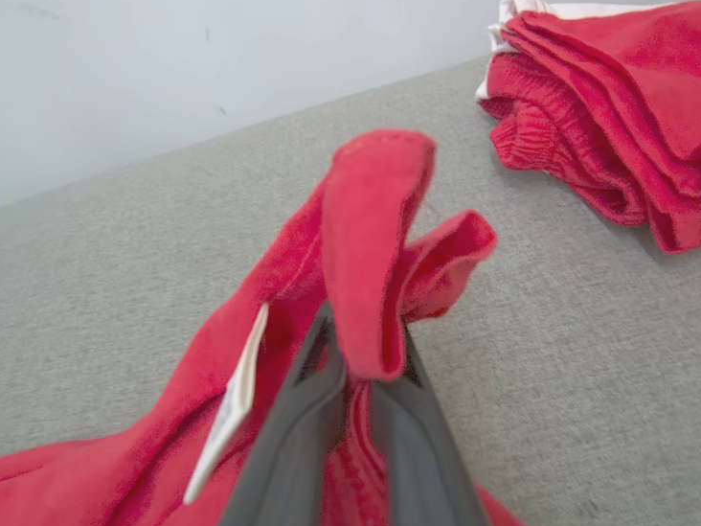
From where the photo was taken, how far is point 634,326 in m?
0.170

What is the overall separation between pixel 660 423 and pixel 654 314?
4.2 cm

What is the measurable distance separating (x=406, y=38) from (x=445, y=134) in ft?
1.143

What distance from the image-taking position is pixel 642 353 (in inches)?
6.44

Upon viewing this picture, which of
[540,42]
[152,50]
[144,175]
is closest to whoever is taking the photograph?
[540,42]

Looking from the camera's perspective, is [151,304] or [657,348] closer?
[657,348]

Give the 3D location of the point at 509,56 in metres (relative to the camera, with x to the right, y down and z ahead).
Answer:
(0.084, -0.108, 0.239)

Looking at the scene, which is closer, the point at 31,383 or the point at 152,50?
the point at 31,383

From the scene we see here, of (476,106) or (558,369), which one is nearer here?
(558,369)

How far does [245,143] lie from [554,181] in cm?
21.5

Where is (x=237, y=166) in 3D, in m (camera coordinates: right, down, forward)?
(-0.076, -0.065, 0.316)

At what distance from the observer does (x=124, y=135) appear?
24.19 inches

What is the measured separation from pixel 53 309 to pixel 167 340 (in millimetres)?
88

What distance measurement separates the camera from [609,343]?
168 millimetres

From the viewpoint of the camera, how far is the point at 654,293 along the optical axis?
6.90 inches

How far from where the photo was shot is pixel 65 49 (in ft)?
1.734

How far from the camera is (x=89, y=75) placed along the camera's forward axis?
553 millimetres

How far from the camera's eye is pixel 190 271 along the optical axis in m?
0.252

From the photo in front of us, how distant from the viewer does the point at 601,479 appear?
5.67 inches

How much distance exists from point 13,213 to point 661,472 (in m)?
0.431

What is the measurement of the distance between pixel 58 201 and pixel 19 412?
0.612ft

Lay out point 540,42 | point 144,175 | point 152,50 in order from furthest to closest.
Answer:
1. point 152,50
2. point 144,175
3. point 540,42

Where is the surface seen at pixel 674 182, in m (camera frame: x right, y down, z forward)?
(0.118, -0.029, 0.165)
